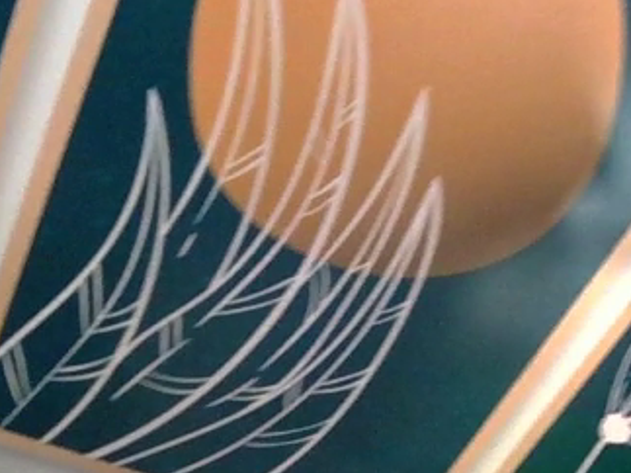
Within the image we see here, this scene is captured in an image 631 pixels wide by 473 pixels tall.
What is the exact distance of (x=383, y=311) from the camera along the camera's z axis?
1.534 feet

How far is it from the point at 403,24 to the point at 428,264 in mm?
137

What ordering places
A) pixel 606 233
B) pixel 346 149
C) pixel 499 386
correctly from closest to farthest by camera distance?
pixel 346 149 < pixel 606 233 < pixel 499 386

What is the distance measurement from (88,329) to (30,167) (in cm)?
10.3

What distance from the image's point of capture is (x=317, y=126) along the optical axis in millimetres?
417

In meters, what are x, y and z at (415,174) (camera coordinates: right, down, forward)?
(0.055, -0.033, 0.431)

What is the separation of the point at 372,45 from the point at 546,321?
0.667 feet

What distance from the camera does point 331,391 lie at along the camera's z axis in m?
0.491

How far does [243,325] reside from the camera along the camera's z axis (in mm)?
466

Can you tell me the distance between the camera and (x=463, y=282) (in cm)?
46.2

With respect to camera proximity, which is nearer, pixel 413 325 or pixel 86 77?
pixel 86 77

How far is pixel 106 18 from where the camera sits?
0.389m

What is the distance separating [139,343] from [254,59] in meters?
0.183

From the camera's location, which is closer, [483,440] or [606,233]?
[606,233]

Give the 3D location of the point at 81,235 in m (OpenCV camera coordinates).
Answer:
(-0.130, 0.000, 0.435)

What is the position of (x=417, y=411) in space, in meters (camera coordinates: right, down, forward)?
(0.067, 0.116, 0.502)

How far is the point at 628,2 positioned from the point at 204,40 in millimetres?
215

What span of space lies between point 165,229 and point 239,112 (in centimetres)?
7.9

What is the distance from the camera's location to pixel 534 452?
0.523 metres

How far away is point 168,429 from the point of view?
19.54 inches

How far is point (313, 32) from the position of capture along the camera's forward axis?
15.59 inches

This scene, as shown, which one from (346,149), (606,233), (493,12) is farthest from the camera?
(606,233)

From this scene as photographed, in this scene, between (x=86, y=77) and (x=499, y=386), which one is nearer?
(x=86, y=77)
